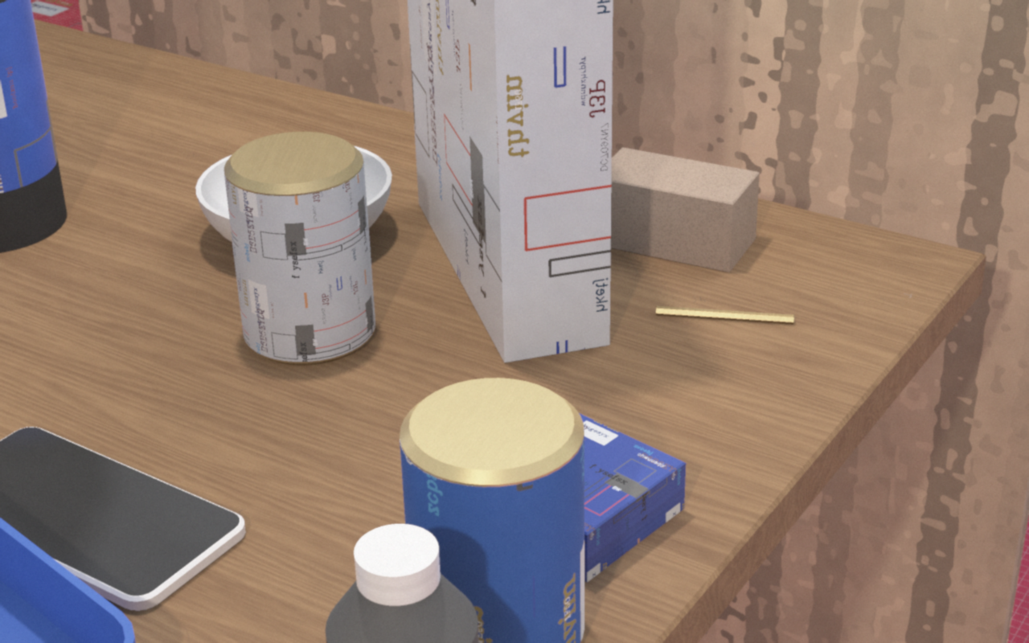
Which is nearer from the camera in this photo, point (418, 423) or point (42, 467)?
point (418, 423)

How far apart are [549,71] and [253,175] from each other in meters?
0.164

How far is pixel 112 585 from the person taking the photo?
74.9cm

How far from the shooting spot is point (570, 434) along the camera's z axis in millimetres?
664

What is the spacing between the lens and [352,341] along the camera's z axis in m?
0.922

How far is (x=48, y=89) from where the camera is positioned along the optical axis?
4.169 ft

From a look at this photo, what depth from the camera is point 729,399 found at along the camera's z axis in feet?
2.898

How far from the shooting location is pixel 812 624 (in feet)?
4.713

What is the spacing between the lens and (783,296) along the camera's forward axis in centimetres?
97.7

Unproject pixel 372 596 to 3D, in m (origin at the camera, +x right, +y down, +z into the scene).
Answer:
(-0.050, 0.097, 0.593)

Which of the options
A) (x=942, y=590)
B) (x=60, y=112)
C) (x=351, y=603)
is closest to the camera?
(x=351, y=603)

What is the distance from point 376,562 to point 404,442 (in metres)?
0.083

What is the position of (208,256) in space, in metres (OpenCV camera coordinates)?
(-0.188, -0.040, 1.033)

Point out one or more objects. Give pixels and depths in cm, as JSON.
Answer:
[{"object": "box", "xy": [682, 209], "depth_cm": 99.5}, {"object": "can", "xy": [502, 503], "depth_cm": 64.7}]

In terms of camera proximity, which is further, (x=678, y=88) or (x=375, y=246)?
(x=678, y=88)

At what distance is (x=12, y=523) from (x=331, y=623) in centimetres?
24.6

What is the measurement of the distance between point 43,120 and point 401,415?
330 millimetres

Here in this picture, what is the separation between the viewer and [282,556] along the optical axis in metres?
0.777
